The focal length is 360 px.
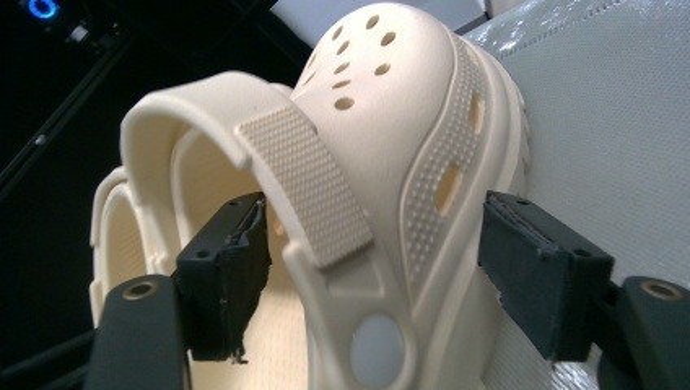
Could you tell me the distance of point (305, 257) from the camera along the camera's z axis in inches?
2.54

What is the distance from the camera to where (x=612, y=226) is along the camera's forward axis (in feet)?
0.372

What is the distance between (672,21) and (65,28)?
0.802 m

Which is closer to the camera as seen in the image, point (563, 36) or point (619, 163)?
point (619, 163)

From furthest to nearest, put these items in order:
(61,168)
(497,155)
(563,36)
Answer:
(61,168), (563,36), (497,155)

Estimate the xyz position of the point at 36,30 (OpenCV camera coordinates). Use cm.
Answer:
(-52.8, -28.3, 60.4)

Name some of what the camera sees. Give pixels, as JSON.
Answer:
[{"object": "cream foam clog", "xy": [383, 163]}]

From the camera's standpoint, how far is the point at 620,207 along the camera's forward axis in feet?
0.376

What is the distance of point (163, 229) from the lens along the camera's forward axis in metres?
0.126

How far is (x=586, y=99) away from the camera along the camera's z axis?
0.462ft

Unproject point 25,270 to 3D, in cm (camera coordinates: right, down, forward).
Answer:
(-76.4, 18.2, 84.1)

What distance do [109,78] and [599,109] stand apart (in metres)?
0.817

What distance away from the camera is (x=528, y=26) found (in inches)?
7.15

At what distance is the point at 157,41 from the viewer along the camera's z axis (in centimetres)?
63.5

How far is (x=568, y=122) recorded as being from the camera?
141 mm

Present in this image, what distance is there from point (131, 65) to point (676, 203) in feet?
2.651

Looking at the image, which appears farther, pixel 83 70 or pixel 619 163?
pixel 83 70

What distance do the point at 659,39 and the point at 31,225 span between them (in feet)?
3.586
